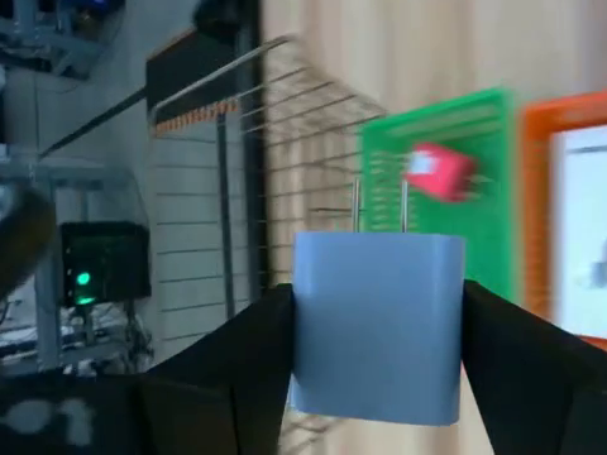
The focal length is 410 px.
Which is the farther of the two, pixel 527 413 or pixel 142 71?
pixel 142 71

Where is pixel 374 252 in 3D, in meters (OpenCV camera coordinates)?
(0.017, 0.006, 0.095)

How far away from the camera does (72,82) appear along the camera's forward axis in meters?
3.86

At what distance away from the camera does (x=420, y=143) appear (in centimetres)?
29.3

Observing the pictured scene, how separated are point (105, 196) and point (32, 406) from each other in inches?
137.34

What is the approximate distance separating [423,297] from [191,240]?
2440 mm

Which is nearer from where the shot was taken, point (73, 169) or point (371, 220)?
point (371, 220)

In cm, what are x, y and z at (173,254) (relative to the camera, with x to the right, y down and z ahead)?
(-78.4, 16.7, 258.4)

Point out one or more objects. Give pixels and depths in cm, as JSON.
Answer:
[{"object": "pale blue wall charger", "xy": [377, 327], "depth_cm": 9.3}, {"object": "small red block", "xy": [443, 171], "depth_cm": 27.6}]

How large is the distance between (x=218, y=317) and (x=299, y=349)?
2.25 metres

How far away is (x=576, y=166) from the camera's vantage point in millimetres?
213

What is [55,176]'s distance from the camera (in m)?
2.86

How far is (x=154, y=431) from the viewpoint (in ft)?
0.14

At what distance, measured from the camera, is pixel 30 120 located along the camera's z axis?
176.92 inches

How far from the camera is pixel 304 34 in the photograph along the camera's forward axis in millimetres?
429

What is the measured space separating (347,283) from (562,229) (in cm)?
18.6

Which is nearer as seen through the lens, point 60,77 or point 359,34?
point 359,34

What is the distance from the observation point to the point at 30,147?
4.58 meters
